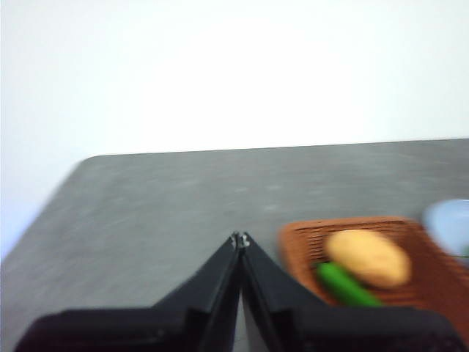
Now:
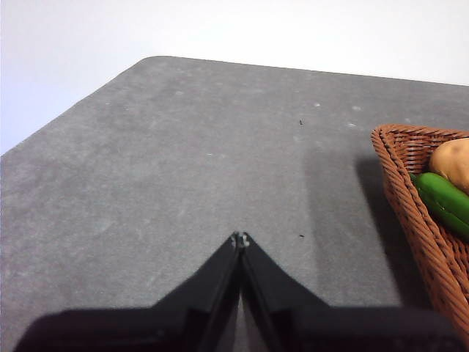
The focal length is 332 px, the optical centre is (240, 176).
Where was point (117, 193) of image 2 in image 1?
hidden
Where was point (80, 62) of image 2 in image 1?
[11, 176]
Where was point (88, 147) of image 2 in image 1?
[34, 290]
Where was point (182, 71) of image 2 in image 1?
[115, 172]
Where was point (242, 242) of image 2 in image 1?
on the gripper
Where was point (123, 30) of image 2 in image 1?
[51, 142]
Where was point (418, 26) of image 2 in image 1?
[312, 103]
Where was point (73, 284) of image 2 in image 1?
out of view
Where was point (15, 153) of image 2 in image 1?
out of view
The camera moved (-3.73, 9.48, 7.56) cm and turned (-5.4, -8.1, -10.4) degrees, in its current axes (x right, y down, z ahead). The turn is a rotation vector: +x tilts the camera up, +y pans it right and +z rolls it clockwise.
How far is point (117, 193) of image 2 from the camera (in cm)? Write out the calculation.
Same point in image 1: hidden, so can't triangulate
Estimated depth: about 33.0 cm
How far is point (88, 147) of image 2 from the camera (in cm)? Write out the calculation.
Same point in image 1: (34, 290)
Lens distortion: small
With the camera's turn undone = (34, 290) rotated by (5.4, 8.1, 10.4) degrees = (85, 218)
Parallax in y = 218 - 147 = 71 px
Pixels from centre = 218 - 176 = 42 px
Depth = (focal length * move down - pixels from centre * move ahead) / parallax = (332 * 9.48 - 42 * 7.56) / 71 = (3147.36 - 317.52) / 71 = 2829.84 / 71 = 39.9 cm
